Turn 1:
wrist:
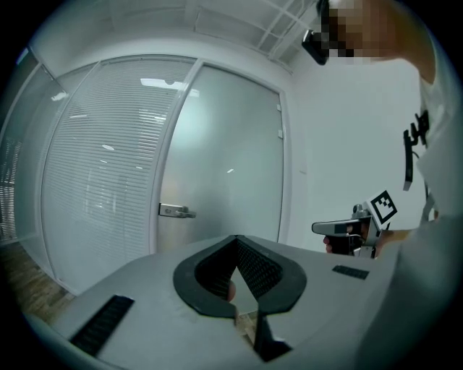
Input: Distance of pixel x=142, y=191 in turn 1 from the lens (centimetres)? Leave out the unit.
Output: 49.2
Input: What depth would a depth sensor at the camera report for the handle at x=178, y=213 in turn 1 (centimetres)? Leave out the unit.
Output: 57.6
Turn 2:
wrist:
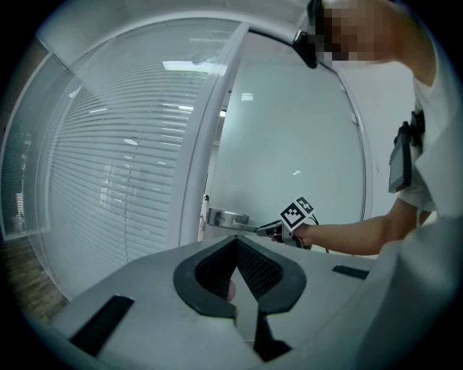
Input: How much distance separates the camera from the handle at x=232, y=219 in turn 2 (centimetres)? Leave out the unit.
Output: 31.5
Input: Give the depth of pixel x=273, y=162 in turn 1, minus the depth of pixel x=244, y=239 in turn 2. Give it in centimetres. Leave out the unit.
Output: 71.3
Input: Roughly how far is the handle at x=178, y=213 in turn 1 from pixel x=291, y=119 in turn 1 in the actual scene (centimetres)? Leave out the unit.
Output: 123.2
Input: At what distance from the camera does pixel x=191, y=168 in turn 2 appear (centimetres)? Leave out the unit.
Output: 25.3
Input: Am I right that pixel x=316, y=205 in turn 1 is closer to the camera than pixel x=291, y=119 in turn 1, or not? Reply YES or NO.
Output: YES
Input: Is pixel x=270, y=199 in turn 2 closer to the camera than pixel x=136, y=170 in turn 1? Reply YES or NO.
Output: YES
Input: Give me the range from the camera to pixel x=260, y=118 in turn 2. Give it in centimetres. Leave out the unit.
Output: 33.4
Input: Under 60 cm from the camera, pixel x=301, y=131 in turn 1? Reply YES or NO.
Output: NO
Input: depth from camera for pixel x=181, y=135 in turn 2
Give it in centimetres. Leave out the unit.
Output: 25.6
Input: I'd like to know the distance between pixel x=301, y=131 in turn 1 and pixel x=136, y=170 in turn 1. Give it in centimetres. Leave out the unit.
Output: 136.0
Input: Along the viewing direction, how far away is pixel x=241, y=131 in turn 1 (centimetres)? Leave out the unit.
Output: 74.0
